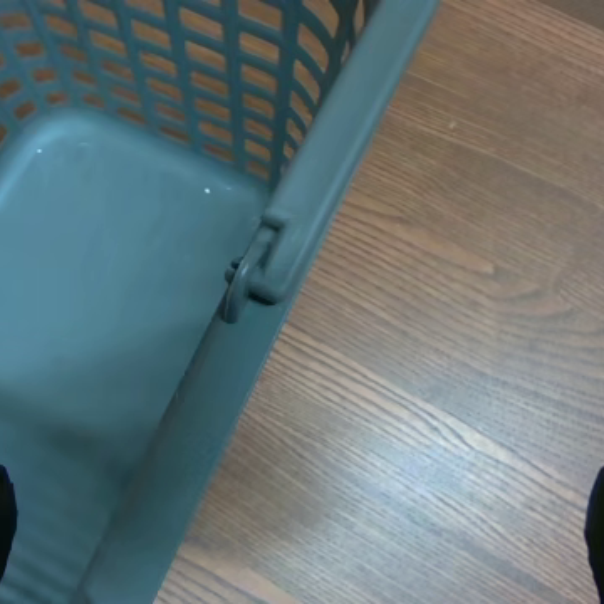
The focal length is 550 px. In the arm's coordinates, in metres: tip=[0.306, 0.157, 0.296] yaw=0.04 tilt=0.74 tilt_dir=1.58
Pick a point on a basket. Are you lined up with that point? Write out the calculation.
Basket: at (54, 168)
Where the gripper would land, going straight down: (281, 470)
Gap right in the picture ≈ -0.178 m
Gap up in the picture ≈ 0.221 m
Picture right, in the arm's axes = (cos(yaw), sin(yaw)) = (cos(0.04), sin(0.04)) = (0.999, 0.040)
Picture up, in the arm's axes = (-sin(yaw), cos(yaw)) = (-0.040, 0.999)
Move = gap right · picture right + gap up · picture up = -0.178 · (0.999, 0.040) + 0.221 · (-0.040, 0.999) = (-0.187, 0.214) m
Goal = tip + move = (0.306, 0.157) + (-0.187, 0.214) = (0.119, 0.371) m
Length of the move = √((-0.187)² + 0.214²) = 0.284 m
Lined up (within 0.02 m)? 0.284 ≥ 0.02, so no
